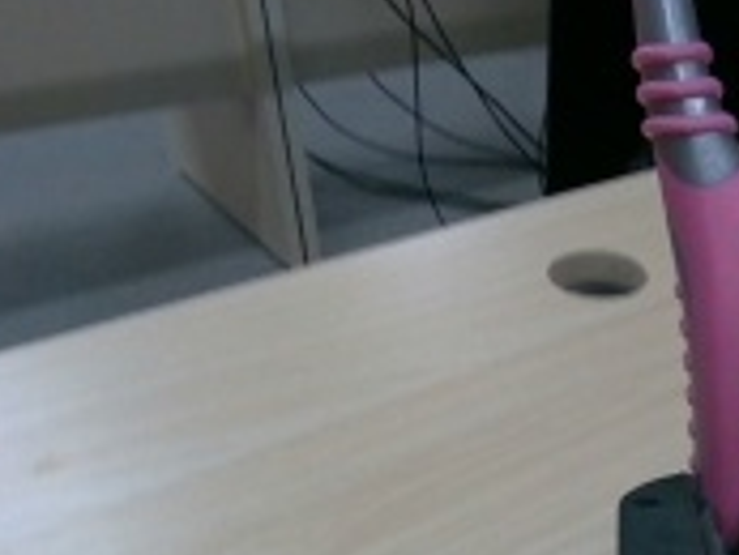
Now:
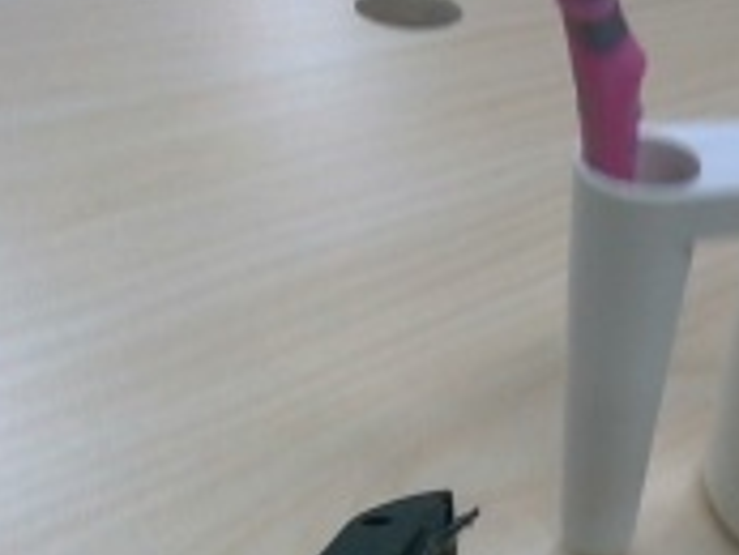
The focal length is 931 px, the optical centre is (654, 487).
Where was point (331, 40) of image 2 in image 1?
[533, 318]
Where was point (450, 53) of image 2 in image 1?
[643, 326]
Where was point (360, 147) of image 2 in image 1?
[579, 446]
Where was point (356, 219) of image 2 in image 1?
[589, 536]
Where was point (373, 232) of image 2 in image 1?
[607, 551]
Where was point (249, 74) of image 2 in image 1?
[468, 366]
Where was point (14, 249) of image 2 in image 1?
out of view
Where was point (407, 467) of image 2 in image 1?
out of view
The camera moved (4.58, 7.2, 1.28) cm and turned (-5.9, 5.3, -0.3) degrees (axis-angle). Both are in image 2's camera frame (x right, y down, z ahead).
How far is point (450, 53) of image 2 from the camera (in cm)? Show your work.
Same point in image 1: (643, 326)
Lens distortion: small
With the camera's turn undone = (643, 326) rotated by (5.9, -5.3, 0.3) degrees = (556, 224)
Shift in y = 224 - 53 = 171 px
Pixels from centre = 224 - 487 = -263 px
Depth = (focal length · move down - pixels from centre · move ahead) / shift = (931 · 7.2 - (-263) · 1.28) / 171 = (6703.2 - (-336.64)) / 171 = 7039.84 / 171 = 41.2 cm
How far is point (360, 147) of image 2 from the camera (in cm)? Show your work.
Same point in image 1: (579, 446)
Lens distortion: small
With the camera's turn undone = (579, 446) rotated by (5.9, -5.3, 0.3) degrees = (491, 347)
Shift in y = 347 - 147 = 200 px
Pixels from centre = 347 - 487 = -140 px
Depth = (focal length · move down - pixels from centre · move ahead) / shift = (931 · 7.2 - (-140) · 1.28) / 200 = (6703.2 - (-179.2)) / 200 = 6882.4 / 200 = 34.4 cm
